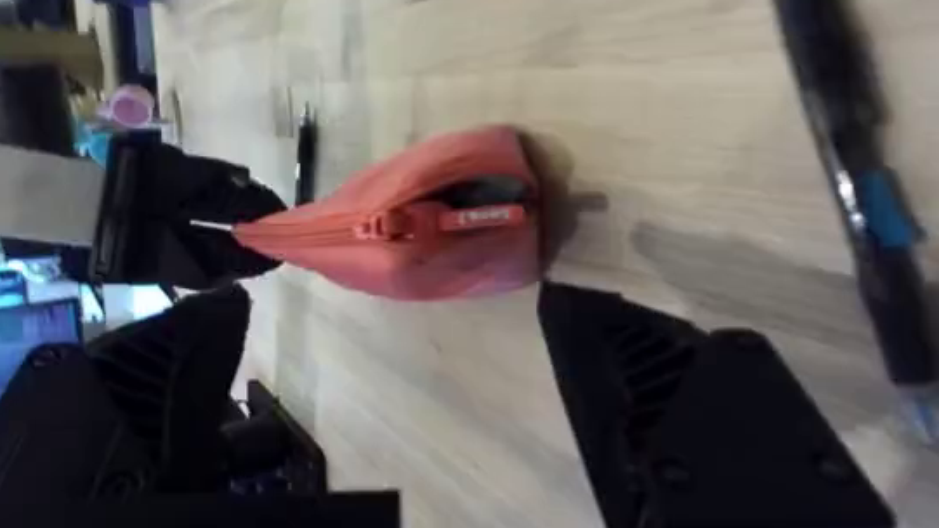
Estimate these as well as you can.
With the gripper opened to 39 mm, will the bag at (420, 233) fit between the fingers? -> nope
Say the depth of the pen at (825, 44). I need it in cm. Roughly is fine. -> 18
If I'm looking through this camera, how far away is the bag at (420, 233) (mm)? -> 269
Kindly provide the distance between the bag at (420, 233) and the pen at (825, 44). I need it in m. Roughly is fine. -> 0.15
